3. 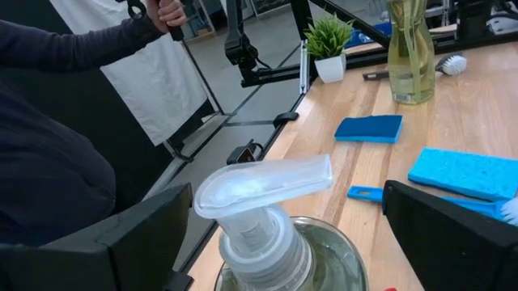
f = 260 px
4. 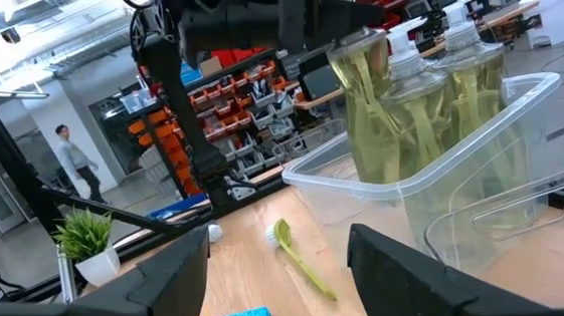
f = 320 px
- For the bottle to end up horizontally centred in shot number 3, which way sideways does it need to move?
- Left
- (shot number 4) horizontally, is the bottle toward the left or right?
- Right
